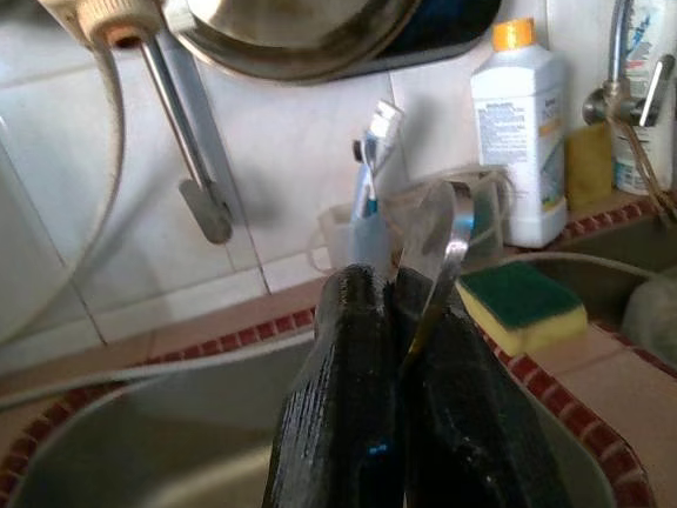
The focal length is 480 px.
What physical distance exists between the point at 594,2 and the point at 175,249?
542 millimetres

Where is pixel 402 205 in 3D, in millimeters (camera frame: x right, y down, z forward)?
(63, -48, 463)

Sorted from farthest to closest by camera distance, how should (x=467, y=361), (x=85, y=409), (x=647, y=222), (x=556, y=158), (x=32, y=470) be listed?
(x=647, y=222)
(x=556, y=158)
(x=85, y=409)
(x=32, y=470)
(x=467, y=361)

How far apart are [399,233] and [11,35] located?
15.16 inches

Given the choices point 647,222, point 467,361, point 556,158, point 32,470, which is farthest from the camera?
point 647,222

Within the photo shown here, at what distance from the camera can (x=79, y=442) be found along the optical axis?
1.383ft

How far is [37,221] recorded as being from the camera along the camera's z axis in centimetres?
45.7

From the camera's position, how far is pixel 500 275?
0.42 metres

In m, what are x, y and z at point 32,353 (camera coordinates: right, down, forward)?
(-0.321, 0.104, 0.500)

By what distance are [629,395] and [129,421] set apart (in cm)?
42.3

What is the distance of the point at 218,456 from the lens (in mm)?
495

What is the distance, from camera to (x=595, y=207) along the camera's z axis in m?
0.56

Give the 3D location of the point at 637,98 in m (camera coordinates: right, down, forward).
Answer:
(0.330, -0.172, 0.508)

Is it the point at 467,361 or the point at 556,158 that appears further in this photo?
the point at 556,158

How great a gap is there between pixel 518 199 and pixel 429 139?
12.0cm

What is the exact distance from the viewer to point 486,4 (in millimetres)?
458

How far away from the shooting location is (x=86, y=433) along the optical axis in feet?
1.40

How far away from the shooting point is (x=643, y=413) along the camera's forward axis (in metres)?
0.28

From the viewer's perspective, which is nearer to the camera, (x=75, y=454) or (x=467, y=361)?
(x=467, y=361)

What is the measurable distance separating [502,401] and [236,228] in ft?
1.54

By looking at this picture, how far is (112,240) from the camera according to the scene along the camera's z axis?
482mm

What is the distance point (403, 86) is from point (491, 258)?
0.21 meters
